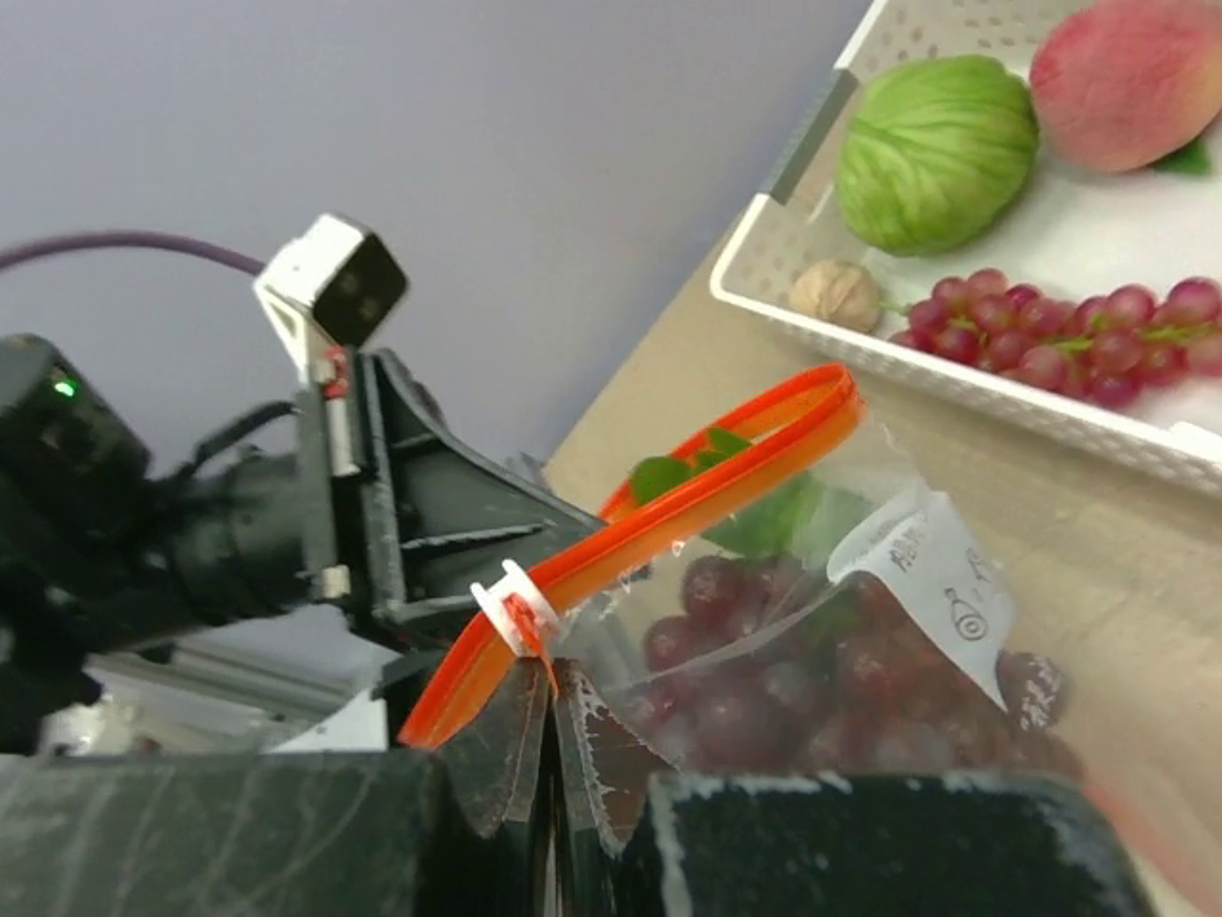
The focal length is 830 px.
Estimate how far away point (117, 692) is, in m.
0.701
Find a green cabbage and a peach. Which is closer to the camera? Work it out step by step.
Green cabbage: pixel (938, 151), depth ≈ 39.1 cm
Peach: pixel (1135, 65), depth ≈ 34.4 cm
Comparison: 34.4 < 39.1
Closer to the camera: peach
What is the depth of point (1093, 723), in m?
0.319
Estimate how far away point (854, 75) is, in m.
0.458
